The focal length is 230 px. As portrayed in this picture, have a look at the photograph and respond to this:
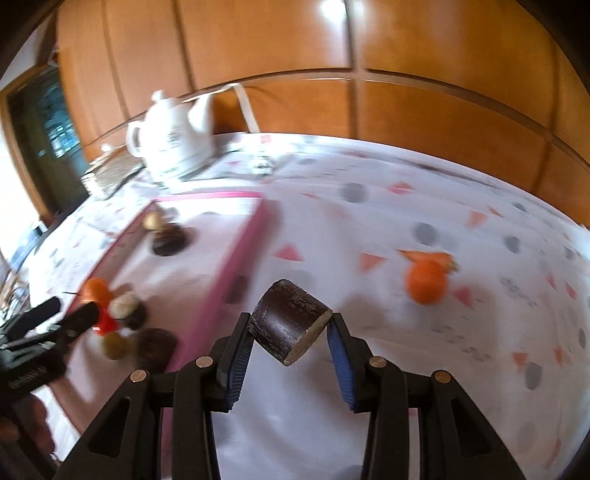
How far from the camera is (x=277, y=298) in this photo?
9.9cm

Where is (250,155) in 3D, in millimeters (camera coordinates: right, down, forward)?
(-78, -203, 413)

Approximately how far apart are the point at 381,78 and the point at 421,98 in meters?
0.073

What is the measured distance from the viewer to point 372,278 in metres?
0.195

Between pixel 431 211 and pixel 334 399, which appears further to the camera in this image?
pixel 431 211

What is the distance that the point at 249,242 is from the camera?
0.215 m

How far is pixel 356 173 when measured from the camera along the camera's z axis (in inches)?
12.28

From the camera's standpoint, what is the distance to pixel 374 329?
6.39 inches

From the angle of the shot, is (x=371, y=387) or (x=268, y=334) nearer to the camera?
(x=371, y=387)

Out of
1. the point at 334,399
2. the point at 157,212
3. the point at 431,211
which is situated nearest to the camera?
the point at 334,399

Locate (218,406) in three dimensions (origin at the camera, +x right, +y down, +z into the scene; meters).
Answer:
(-0.024, 0.050, 0.062)

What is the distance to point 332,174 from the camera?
1.047 feet

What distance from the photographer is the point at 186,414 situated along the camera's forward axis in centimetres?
5.0

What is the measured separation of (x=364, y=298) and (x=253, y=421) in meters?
0.130

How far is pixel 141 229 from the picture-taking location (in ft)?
0.888

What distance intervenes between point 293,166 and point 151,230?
24.4cm

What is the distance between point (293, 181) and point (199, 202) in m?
0.129
